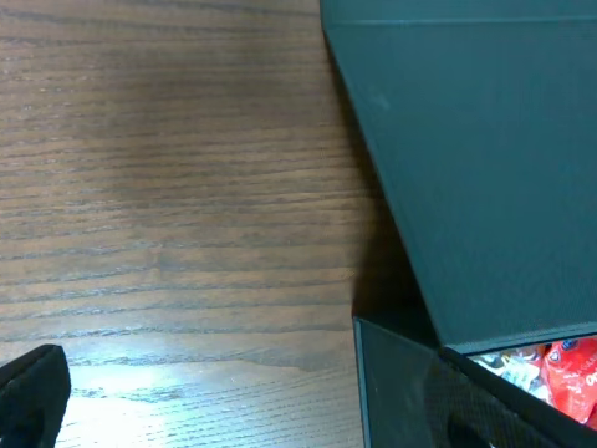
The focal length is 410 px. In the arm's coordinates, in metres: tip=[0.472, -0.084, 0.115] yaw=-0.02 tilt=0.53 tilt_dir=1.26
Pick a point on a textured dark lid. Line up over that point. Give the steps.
Textured dark lid: at (493, 82)
Going straight down, the gripper lands at: (202, 299)
Offset right in the image: about 0.156 m
Offset up in the image: about 0.119 m
Image right, in the arm's axes = (cos(yaw), sin(yaw)) = (cos(-0.02), sin(-0.02)) = (1.000, -0.020)
Image up, in the arm's axes = (-sin(yaw), cos(yaw)) = (0.020, 1.000)
Move = offset right * image right + offset up * image up = 0.156 * (1.000, -0.020) + 0.119 * (0.020, 1.000) = (0.158, 0.116) m
New position = tip + move = (0.472, -0.084) + (0.158, 0.116) = (0.630, 0.032) m
Distance to move = sqrt(0.158^2 + 0.116^2) = 0.196 m
Already lined up (within 0.02 m)? 0.196 >= 0.02, so no
